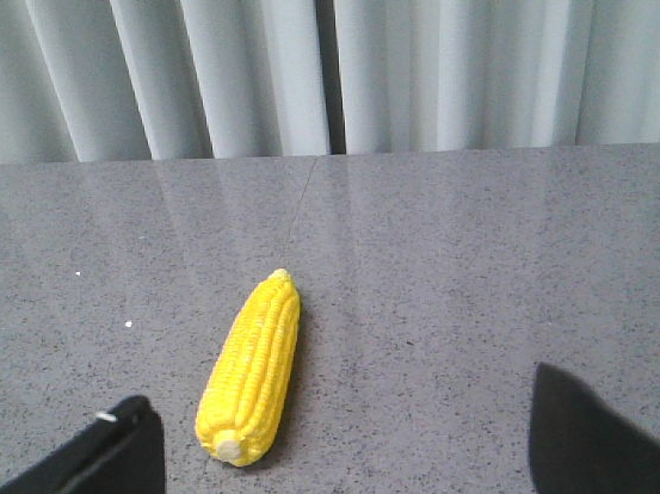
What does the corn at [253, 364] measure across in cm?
Edge to edge, the corn at [253, 364] spans 4.9 centimetres.
